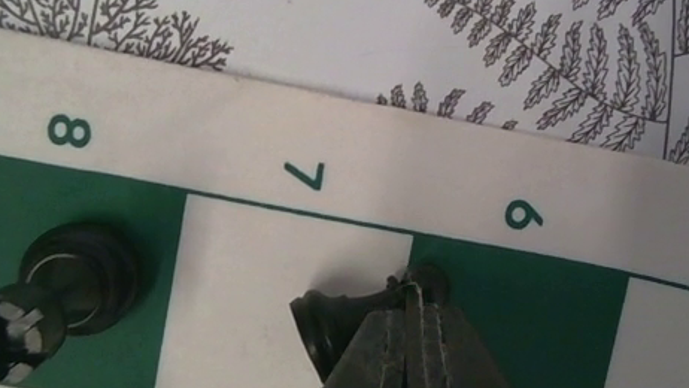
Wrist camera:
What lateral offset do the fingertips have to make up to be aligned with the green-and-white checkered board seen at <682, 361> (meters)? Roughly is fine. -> 0.04 right
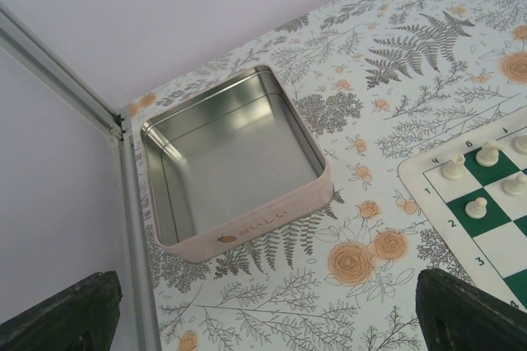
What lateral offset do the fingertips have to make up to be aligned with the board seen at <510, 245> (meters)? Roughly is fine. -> 0.21 right
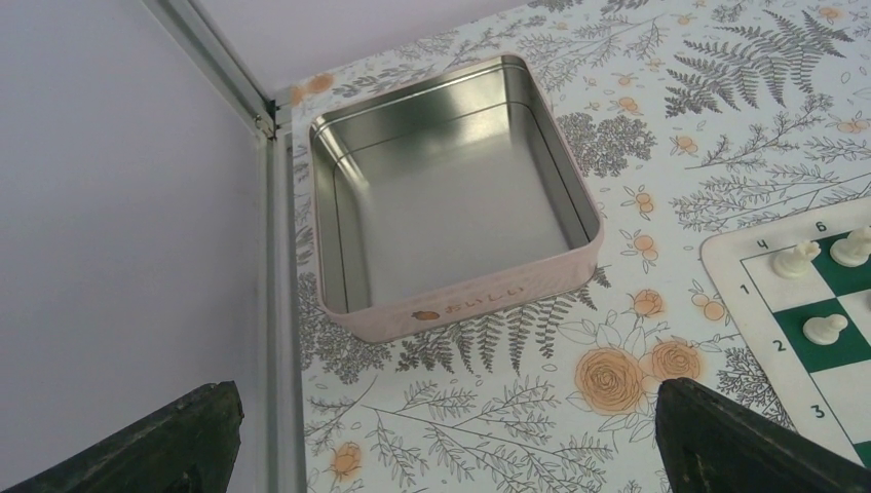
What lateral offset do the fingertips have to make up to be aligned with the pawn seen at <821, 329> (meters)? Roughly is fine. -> 0.21 right
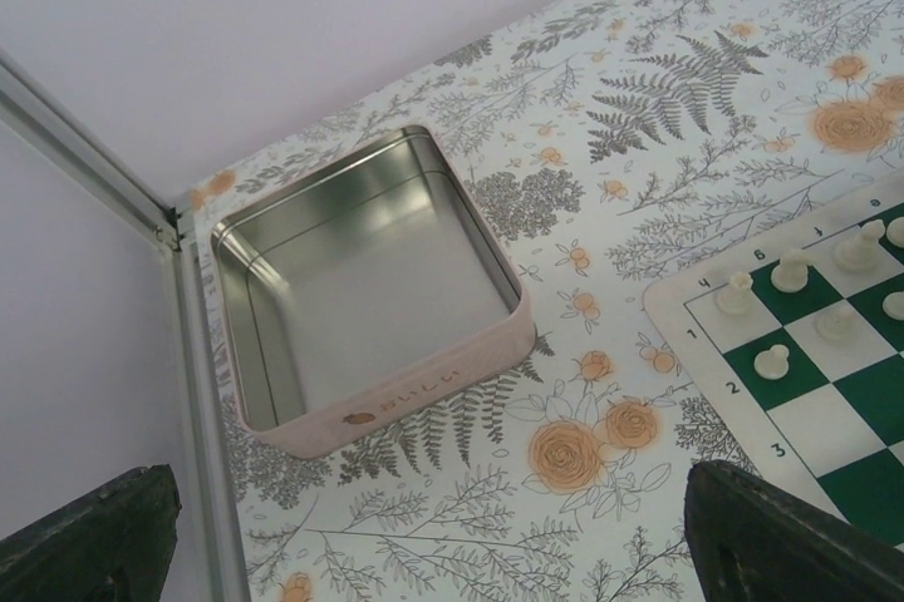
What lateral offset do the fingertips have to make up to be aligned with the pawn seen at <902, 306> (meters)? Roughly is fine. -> 0.25 right
